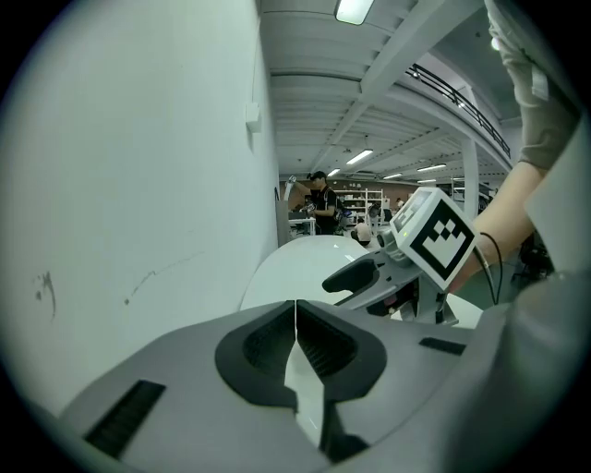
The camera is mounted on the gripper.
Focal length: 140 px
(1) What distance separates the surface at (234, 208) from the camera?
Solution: 35.4 cm
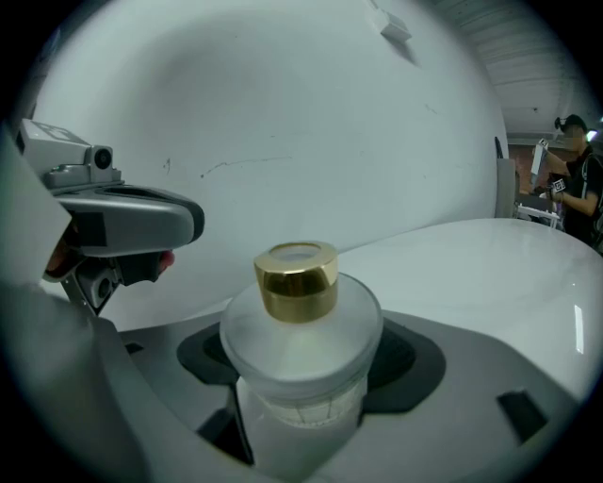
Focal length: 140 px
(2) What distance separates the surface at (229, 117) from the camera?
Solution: 22.5 cm
